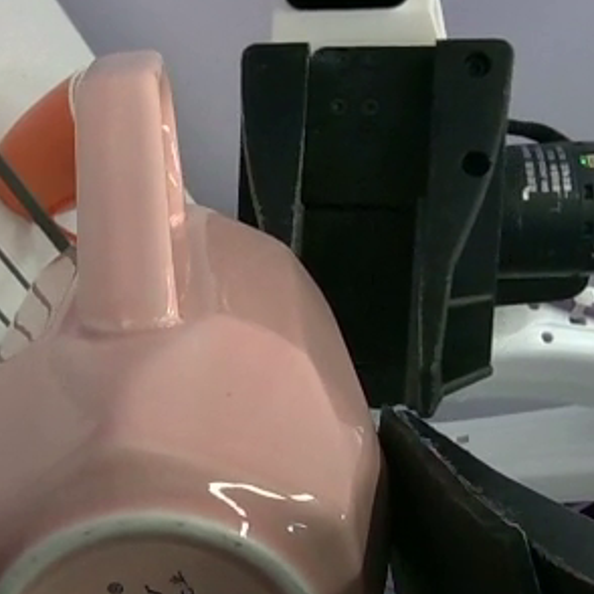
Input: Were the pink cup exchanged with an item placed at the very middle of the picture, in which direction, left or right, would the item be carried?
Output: Left.
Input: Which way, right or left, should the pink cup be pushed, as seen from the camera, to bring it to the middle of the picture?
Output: Right.
